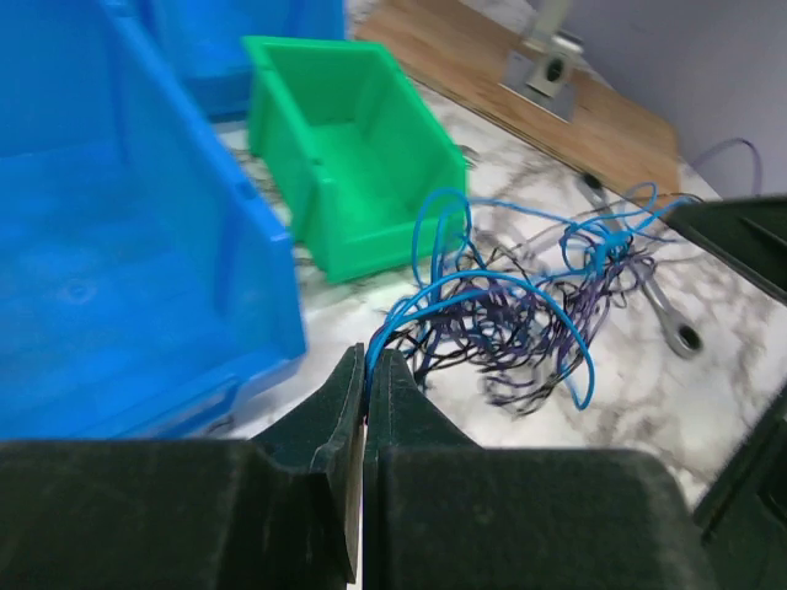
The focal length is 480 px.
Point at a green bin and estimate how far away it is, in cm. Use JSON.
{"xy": [357, 153], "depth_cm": 43.2}
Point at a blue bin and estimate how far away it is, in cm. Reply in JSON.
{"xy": [151, 314], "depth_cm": 28.8}
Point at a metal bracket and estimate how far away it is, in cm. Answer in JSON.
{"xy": [539, 79], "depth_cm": 57.5}
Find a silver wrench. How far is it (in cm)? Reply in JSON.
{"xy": [681, 337], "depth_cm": 45.5}
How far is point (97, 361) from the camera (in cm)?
26.3
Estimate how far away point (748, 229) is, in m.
0.275
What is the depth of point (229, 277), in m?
0.265
